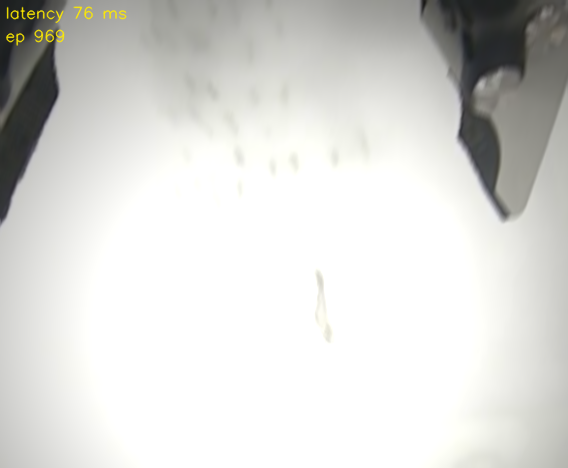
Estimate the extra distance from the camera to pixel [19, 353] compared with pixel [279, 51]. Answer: 7.7 cm.
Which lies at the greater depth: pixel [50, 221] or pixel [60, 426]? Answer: Pixel [60, 426].
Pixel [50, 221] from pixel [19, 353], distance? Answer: 9.3 cm.
